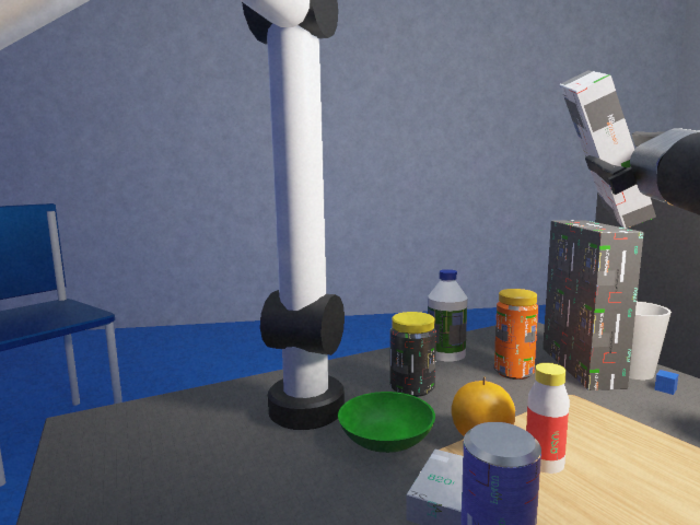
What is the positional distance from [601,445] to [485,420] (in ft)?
0.49

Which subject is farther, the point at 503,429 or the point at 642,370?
the point at 642,370

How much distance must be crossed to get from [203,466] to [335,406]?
0.17 meters

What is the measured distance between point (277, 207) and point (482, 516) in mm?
397

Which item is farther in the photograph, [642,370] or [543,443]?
[642,370]

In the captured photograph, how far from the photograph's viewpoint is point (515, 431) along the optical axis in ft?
1.10

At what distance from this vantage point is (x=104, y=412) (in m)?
0.66

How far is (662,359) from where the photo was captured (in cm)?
97.0

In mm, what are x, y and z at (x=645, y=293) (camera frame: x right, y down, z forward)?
(644, 67, 989)

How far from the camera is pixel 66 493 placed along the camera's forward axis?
0.50 m

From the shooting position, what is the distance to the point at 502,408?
52.8cm

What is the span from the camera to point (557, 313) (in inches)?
30.73

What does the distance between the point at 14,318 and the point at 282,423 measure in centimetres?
158.7

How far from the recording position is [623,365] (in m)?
0.67

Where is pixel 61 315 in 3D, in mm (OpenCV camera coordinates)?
(-1041, 191, 1771)

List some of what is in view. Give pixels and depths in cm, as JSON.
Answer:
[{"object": "jar", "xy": [412, 353], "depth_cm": 65.9}, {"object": "box", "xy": [606, 141], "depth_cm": 51.0}, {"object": "bottle", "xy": [448, 316], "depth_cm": 78.6}]

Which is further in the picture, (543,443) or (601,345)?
(601,345)

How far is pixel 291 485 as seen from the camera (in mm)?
495
